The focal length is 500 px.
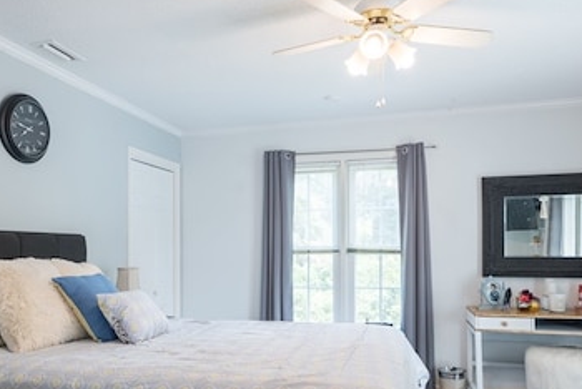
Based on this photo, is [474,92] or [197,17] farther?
[474,92]

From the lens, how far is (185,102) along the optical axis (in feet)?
13.9

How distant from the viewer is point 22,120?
3.02m

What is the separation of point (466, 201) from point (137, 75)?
299cm

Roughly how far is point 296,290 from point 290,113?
168 centimetres

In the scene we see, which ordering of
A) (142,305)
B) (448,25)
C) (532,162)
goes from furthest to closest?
(532,162), (448,25), (142,305)

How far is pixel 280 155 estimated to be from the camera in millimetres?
4903

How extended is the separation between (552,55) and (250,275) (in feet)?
10.1

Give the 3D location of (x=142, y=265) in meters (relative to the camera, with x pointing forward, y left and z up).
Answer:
(4.37, 1.34, -0.64)

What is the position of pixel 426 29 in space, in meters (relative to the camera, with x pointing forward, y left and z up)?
(2.48, -0.63, 0.76)

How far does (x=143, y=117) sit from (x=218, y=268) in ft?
5.37

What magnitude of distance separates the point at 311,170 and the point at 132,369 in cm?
345

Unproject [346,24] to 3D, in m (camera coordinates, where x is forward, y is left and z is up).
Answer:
(2.73, -0.28, 0.87)

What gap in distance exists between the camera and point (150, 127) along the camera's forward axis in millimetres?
4661

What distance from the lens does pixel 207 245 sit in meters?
5.07

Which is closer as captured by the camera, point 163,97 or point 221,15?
point 221,15

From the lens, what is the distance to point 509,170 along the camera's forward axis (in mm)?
4543

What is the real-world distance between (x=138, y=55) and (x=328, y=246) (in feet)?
8.24

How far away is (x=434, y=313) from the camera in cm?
450

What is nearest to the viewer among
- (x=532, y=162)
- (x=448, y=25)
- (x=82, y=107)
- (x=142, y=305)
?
(x=142, y=305)

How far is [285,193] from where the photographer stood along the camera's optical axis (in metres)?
4.86

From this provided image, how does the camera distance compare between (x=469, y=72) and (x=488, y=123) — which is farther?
(x=488, y=123)

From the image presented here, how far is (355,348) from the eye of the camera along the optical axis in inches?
87.3
